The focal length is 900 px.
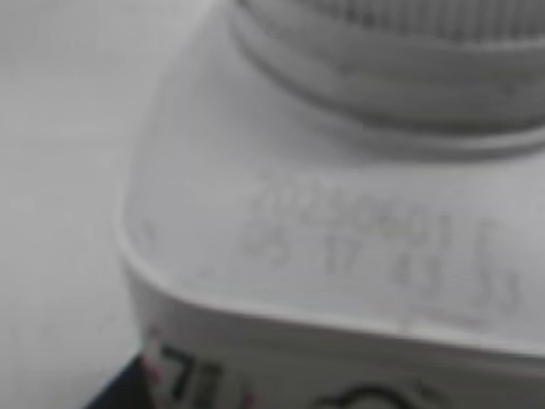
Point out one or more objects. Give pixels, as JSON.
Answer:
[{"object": "bottle", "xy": [409, 293]}]

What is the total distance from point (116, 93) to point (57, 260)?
0.175 ft

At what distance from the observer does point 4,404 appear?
0.549ft

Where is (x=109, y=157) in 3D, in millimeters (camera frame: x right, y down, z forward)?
(-37, -11, 212)

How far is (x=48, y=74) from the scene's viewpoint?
0.234m

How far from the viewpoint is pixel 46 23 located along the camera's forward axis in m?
0.250

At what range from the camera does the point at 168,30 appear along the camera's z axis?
24.6 cm

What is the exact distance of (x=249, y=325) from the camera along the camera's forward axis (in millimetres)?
74

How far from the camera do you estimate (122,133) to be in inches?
8.58

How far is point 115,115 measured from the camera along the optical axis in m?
0.222

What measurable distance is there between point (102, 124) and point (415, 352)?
15.8cm

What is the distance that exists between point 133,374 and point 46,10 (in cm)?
17.6

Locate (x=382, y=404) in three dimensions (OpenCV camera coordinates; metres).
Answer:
(0.009, 0.017, 0.078)

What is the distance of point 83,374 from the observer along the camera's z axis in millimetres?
173

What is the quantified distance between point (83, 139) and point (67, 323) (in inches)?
2.05
